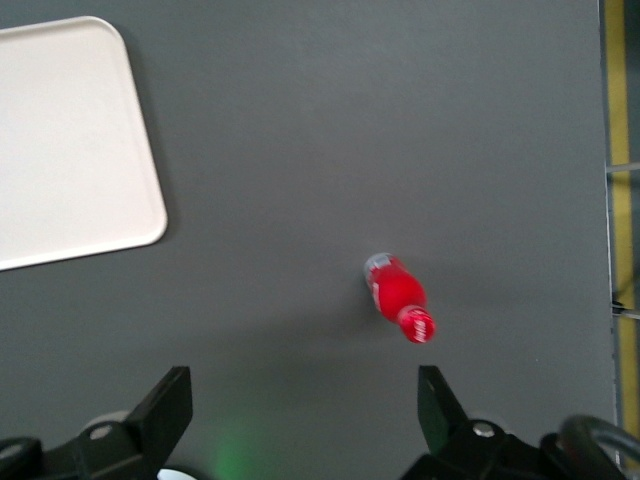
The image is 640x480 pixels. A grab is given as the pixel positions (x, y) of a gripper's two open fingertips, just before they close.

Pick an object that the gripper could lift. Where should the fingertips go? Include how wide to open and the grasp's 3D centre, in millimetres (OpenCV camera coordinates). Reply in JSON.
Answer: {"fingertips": [[372, 326], [447, 304]], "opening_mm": 72, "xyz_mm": [78, 69, 353]}

